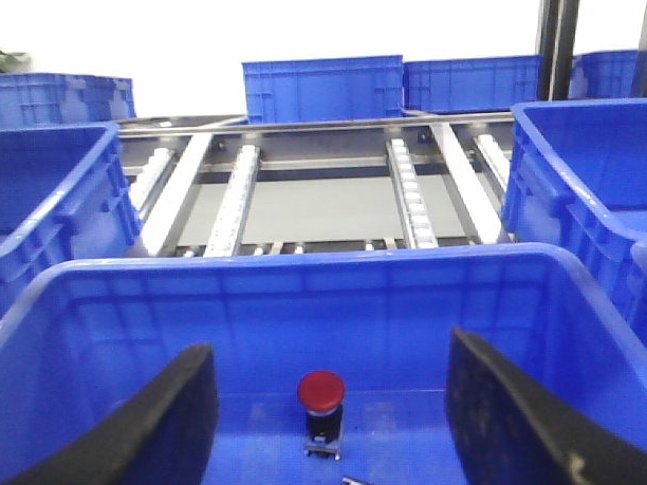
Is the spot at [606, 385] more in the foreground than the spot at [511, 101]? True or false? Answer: True
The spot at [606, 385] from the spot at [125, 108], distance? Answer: 182.9cm
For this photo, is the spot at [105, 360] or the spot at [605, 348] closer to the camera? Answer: The spot at [605, 348]
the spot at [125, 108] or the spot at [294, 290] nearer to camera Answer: The spot at [294, 290]
